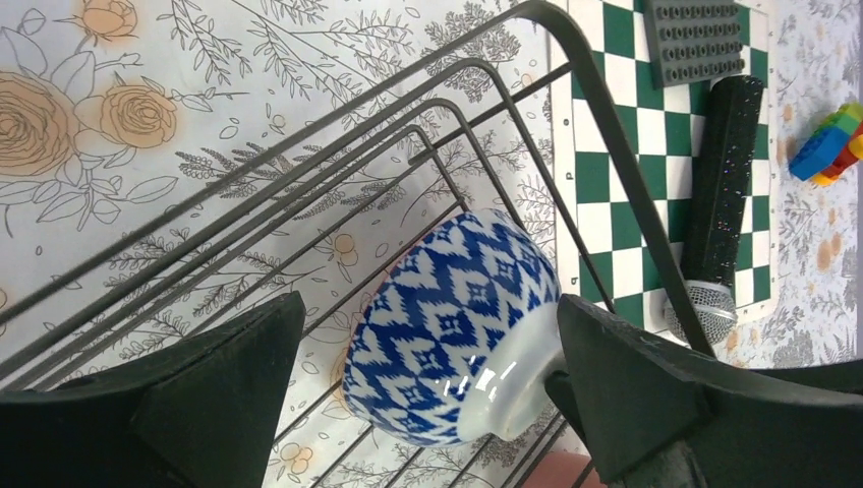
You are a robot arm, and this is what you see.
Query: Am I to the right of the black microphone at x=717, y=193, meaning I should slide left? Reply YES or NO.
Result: NO.
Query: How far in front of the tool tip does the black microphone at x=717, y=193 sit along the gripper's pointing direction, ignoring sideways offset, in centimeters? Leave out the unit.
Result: 18.0
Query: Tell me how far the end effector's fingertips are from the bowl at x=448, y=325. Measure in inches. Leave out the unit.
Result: 0.6
